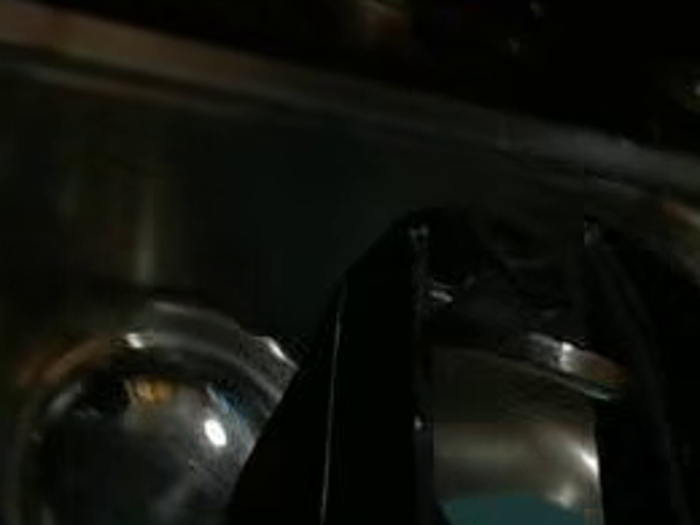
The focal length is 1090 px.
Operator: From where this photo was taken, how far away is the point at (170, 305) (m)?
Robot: I'd estimate 0.522 m.
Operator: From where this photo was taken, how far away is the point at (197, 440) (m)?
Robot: I'd estimate 0.504 m.
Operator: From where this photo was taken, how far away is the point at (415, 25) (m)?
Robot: I'd estimate 0.541 m.
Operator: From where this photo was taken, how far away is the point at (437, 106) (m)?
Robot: I'd estimate 0.511 m.
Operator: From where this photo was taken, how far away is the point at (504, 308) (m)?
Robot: I'd estimate 0.096 m.
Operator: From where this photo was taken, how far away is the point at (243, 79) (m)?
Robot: I'd estimate 0.476 m.
